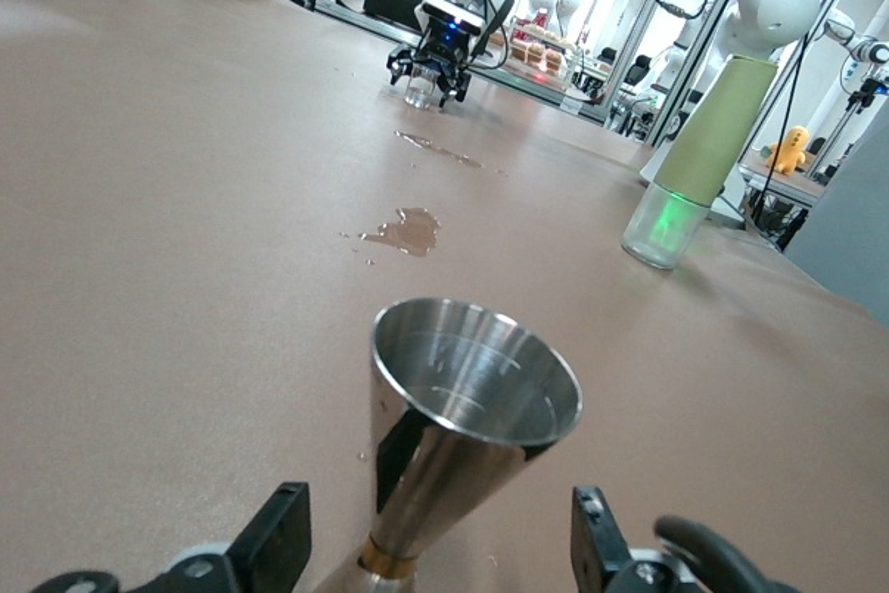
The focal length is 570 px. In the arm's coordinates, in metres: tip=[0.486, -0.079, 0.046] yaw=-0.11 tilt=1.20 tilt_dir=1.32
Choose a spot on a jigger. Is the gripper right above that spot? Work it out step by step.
Jigger: pixel (473, 397)
Where the gripper would land: (440, 524)
Offset right in the picture ≈ -0.006 m (measured in the arm's xy plane; from this camera angle, the point appears right of the landing spot)
Offset up in the picture ≈ -0.001 m
Picture right, in the arm's axes = (cos(yaw), sin(yaw)) = (cos(-0.11), sin(-0.11)) = (0.994, -0.110)
Picture up, in the arm's axes = (-sin(yaw), cos(yaw)) = (0.110, 0.994)
Move = offset right × picture right + offset up × picture up = -0.006 × (0.994, -0.110) + (-0.001) × (0.110, 0.994) = (-0.006, 0.000) m
New position = tip + move = (0.486, -0.079) + (-0.006, 0.000) = (0.480, -0.079) m
Length of the move = √((-0.006)² + 0.000²) = 0.006 m
Lined up (within 0.02 m)? 0.006 < 0.02, so yes
